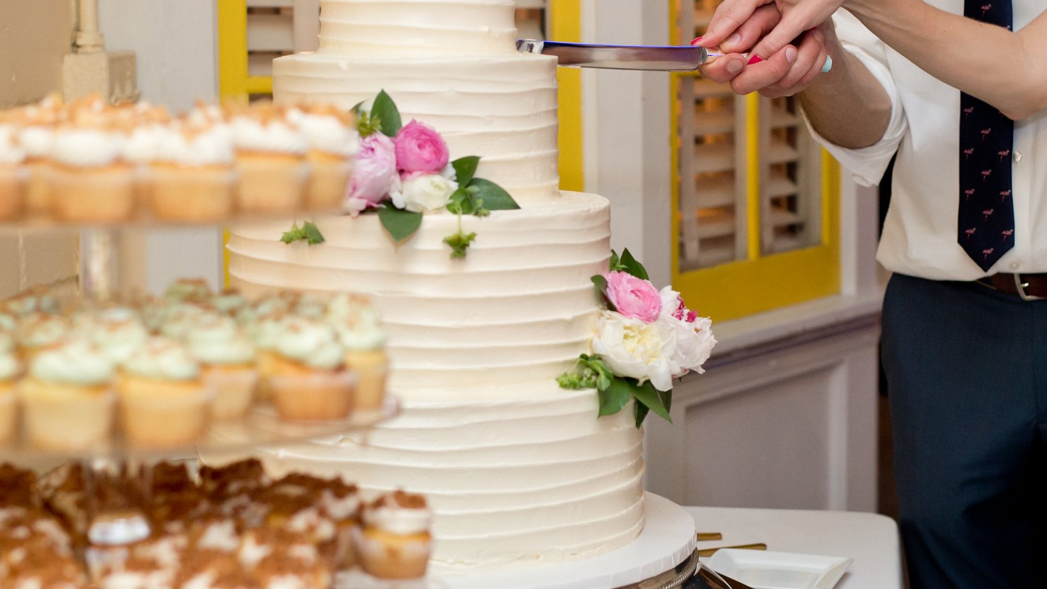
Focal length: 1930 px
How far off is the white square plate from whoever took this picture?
The depth is 1.90 m.
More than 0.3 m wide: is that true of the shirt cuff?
No
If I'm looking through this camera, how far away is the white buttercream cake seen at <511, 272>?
It's 1.59 m away.
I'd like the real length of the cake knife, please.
Estimated 0.28 m.
